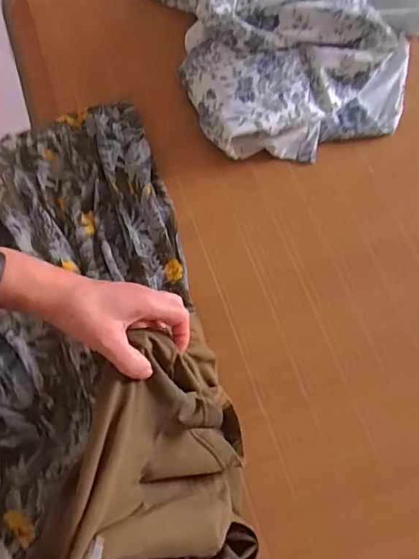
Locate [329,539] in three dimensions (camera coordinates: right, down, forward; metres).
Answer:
(0.150, 0.327, 0.674)

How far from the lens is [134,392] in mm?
427

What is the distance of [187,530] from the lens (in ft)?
1.441

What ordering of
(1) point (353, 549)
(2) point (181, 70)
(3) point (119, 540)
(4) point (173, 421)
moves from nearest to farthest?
(3) point (119, 540), (4) point (173, 421), (1) point (353, 549), (2) point (181, 70)

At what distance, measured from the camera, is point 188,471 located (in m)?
0.483

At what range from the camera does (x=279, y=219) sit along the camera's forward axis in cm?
83.8

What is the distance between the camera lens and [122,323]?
1.348ft

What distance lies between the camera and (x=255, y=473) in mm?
698

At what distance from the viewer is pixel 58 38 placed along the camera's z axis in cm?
94.8

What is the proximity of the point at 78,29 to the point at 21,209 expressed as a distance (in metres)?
0.430

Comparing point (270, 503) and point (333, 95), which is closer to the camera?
point (270, 503)

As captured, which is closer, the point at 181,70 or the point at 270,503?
the point at 270,503

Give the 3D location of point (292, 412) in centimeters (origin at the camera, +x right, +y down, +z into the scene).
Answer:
(11.5, 18.6, 73.4)

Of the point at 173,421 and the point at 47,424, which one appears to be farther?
the point at 47,424

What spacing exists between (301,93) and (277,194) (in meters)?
0.168

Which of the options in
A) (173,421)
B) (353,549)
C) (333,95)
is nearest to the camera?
(173,421)

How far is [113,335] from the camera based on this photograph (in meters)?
0.396

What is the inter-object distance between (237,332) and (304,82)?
16.29 inches

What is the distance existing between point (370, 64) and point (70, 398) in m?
0.691

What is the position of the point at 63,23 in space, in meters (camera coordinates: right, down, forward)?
(-0.298, -0.523, 0.947)

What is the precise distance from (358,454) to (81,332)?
0.471m

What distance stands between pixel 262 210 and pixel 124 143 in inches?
10.26

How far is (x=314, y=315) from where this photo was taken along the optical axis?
2.634ft
